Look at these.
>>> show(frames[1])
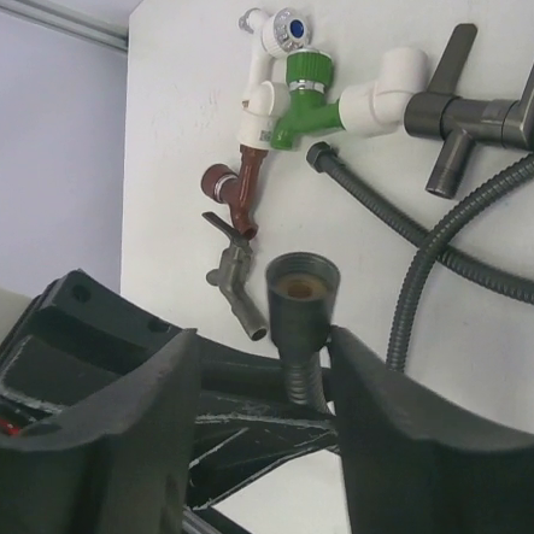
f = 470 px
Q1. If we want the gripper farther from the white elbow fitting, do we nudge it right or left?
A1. left

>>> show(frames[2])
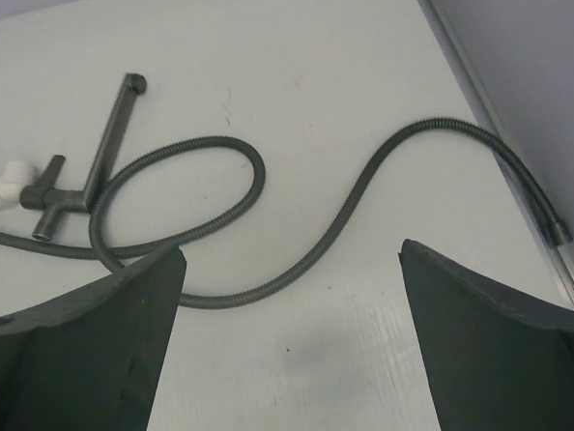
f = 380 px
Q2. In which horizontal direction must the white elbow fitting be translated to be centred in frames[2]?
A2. right

